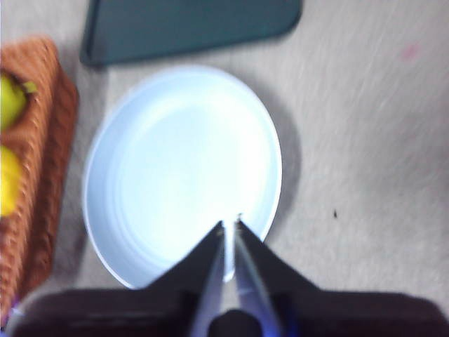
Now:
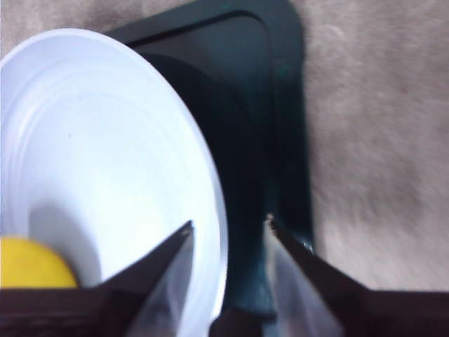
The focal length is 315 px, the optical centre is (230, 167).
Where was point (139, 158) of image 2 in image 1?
out of view
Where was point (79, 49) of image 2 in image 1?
out of view
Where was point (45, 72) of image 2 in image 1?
out of view
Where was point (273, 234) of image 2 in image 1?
on the gripper
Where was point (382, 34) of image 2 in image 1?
out of view
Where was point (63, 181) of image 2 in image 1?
out of view
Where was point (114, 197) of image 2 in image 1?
out of view
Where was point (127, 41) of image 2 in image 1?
out of view
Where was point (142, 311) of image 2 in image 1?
on the gripper
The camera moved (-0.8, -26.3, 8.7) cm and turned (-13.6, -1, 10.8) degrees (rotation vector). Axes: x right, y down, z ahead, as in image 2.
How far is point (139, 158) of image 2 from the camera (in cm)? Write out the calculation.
In image 1: out of view, so can't triangulate
Depth ≈ 17.2 cm
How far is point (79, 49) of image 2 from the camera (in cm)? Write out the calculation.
In image 1: out of view, so can't triangulate
Depth ≈ 15.9 cm
